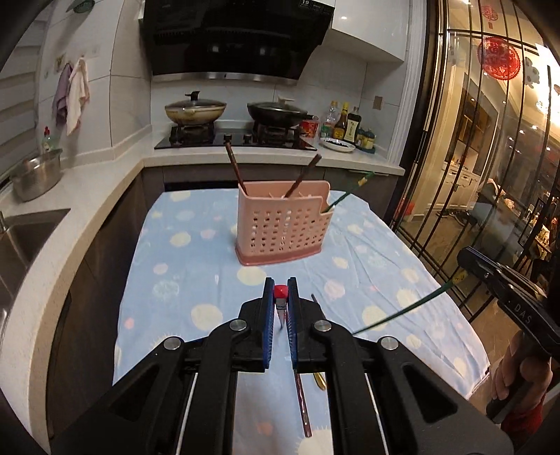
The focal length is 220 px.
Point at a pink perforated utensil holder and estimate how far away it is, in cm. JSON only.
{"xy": [283, 228], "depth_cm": 38.7}
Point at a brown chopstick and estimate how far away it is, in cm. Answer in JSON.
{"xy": [302, 406], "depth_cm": 20.6}
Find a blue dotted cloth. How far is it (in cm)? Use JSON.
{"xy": [182, 273], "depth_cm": 36.2}
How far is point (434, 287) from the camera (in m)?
0.42
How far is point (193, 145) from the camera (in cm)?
83.3
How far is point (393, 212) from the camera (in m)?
1.26
